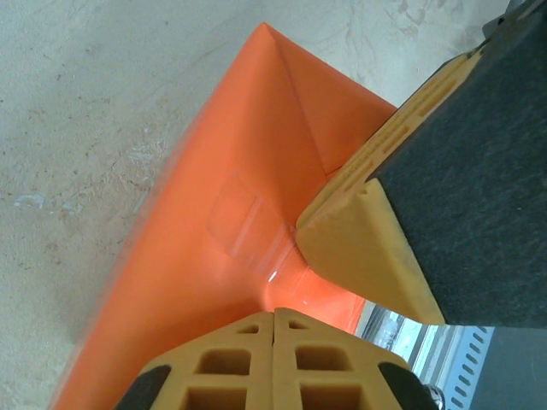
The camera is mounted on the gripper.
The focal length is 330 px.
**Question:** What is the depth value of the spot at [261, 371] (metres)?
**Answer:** Estimated at 0.062 m.

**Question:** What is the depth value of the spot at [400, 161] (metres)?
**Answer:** Estimated at 0.061 m.

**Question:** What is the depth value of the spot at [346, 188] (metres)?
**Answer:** Estimated at 0.082 m.

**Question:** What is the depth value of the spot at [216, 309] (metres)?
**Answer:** Estimated at 0.087 m.

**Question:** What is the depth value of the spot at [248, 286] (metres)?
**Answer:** Estimated at 0.092 m.

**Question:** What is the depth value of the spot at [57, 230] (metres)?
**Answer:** Estimated at 0.204 m.

